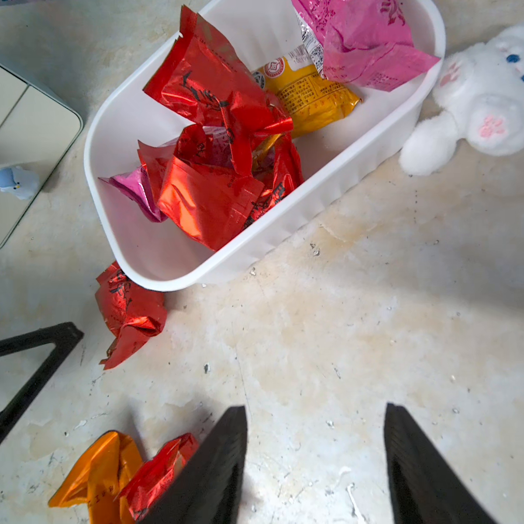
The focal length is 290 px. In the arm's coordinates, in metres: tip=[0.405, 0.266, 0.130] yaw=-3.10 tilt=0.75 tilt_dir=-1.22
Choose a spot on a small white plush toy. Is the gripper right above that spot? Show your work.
Small white plush toy: at (501, 91)
Going straight down, the gripper lands at: (350, 377)
Error right in the image ≈ 0.101 m
Error up in the image ≈ 0.158 m
Image right, in the arm's axes = (cos(yaw), sin(yaw)) = (cos(-3.10), sin(-3.10)) = (-0.999, -0.042)
Image up, in the arm's axes = (-sin(yaw), cos(yaw)) = (0.042, -0.999)
Move = error right × image right + error up × image up = 0.101 × (-0.999, -0.042) + 0.158 × (0.042, -0.999) = (-0.094, -0.162) m
New position = tip + move = (0.405, 0.266) + (-0.094, -0.162) = (0.311, 0.104) m
Distance to move = √((-0.094)² + (-0.162)²) = 0.187 m
Lined up (within 0.02 m)? 0.187 ≥ 0.02, so no
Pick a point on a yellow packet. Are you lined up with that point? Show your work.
Yellow packet: at (317, 101)
Going straight down, the gripper lands at: (350, 377)
Error right in the image ≈ -0.011 m
Error up in the image ≈ 0.175 m
Image right, in the arm's axes = (cos(yaw), sin(yaw)) = (cos(-3.10), sin(-3.10)) = (-0.999, -0.042)
Image up, in the arm's axes = (-sin(yaw), cos(yaw)) = (0.042, -0.999)
Move = error right × image right + error up × image up = -0.011 × (-0.999, -0.042) + 0.175 × (0.042, -0.999) = (0.018, -0.174) m
New position = tip + move = (0.405, 0.266) + (0.018, -0.174) = (0.423, 0.092) m
Distance to move = √(0.018² + (-0.174)²) = 0.175 m
Lined up (within 0.02 m)? 0.175 ≥ 0.02, so no
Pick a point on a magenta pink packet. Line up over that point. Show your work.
Magenta pink packet: at (361, 29)
Going straight down, the gripper lands at: (350, 377)
Error right in the image ≈ 0.024 m
Error up in the image ≈ 0.159 m
Image right, in the arm's axes = (cos(yaw), sin(yaw)) = (cos(-3.10), sin(-3.10)) = (-0.999, -0.042)
Image up, in the arm's axes = (-sin(yaw), cos(yaw)) = (0.042, -0.999)
Move = error right × image right + error up × image up = 0.024 × (-0.999, -0.042) + 0.159 × (0.042, -0.999) = (-0.017, -0.160) m
New position = tip + move = (0.405, 0.266) + (-0.017, -0.160) = (0.388, 0.106) m
Distance to move = √((-0.017)² + (-0.160)²) = 0.161 m
Already lined up (within 0.02 m)? 0.161 ≥ 0.02, so no
